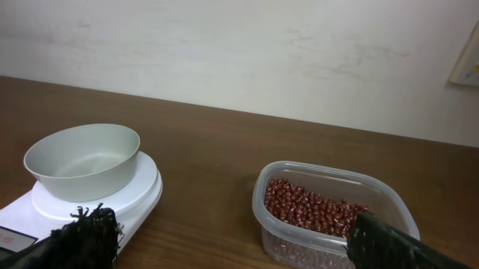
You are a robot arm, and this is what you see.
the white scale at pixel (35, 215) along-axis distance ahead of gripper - 13.5 cm
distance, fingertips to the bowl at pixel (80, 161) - 32.2 cm
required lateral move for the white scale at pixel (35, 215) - Left
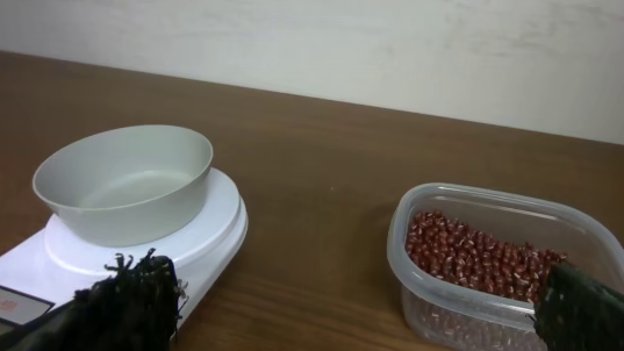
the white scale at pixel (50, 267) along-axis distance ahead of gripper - 13.5 cm
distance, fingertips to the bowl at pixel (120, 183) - 32.2 cm
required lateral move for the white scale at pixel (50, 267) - Left
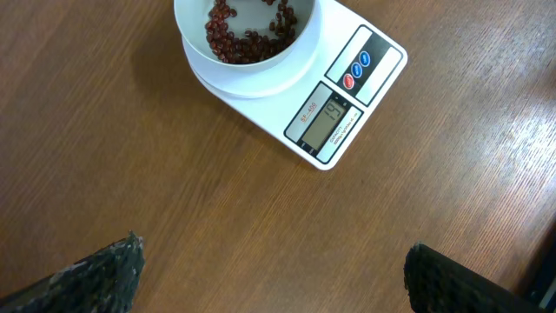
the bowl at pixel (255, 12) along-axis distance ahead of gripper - 24.2 cm
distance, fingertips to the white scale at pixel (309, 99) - 21.6 cm
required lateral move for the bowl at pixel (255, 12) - Left
